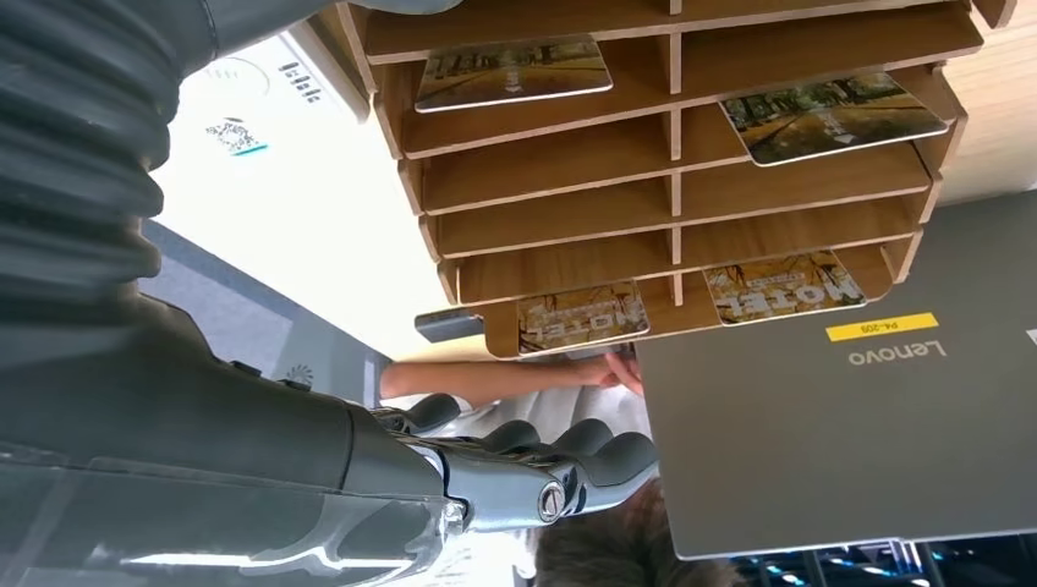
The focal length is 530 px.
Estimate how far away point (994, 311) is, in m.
0.36
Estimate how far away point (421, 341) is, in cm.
59.9
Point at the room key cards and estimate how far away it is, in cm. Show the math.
Position in the image: (514, 72)
Endpoints: (420, 82), (604, 60)
Apparent size = sqrt((604 - 420)**2 + (82 - 60)**2) = 185 px
Actual size ~ 5.4 cm
Depth = focal length * actual size / apparent size = 530 * 5.4 / 185 = 15.5 cm
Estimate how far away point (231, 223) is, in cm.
35.5
